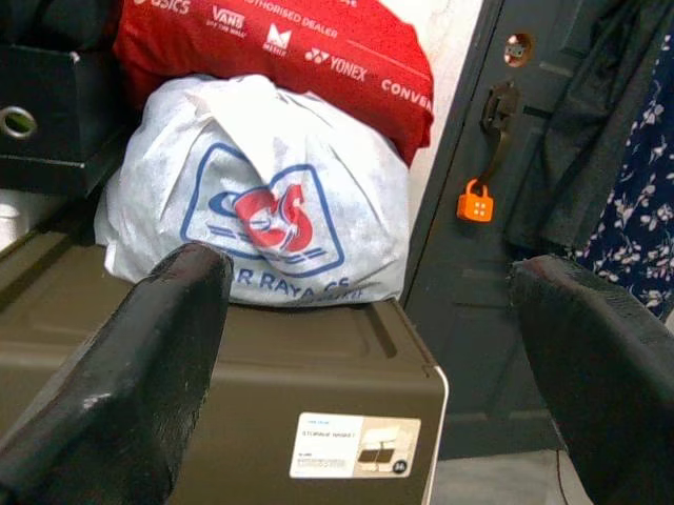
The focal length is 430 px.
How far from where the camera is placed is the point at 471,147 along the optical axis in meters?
0.828

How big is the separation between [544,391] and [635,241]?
110.3 cm

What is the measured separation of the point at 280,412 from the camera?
32.9cm

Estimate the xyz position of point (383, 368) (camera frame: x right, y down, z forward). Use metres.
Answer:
(0.038, 0.102, 0.366)

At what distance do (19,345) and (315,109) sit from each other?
0.341 m

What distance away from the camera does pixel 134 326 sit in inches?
2.44

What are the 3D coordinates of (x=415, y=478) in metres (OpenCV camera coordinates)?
(0.065, 0.195, 0.364)

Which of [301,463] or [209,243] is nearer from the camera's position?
[301,463]

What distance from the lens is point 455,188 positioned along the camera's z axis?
85.5 cm

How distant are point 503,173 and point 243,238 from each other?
0.653m

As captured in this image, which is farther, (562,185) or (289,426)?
(562,185)

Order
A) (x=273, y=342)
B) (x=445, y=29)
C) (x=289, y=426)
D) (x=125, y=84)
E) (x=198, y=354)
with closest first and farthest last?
(x=198, y=354) → (x=289, y=426) → (x=273, y=342) → (x=125, y=84) → (x=445, y=29)

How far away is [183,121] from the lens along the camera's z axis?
0.407 m

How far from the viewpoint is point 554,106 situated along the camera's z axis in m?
0.848

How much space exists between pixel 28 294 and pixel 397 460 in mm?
344

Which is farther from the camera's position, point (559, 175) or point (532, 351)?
point (559, 175)

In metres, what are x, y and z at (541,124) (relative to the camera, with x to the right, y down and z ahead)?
(0.406, -0.250, 0.857)

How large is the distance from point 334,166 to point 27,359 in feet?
0.979

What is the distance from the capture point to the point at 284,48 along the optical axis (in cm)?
45.5

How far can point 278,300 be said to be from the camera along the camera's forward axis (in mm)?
424

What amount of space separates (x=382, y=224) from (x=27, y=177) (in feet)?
1.093

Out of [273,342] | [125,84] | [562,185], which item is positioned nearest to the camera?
[273,342]

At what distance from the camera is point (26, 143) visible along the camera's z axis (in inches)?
14.39
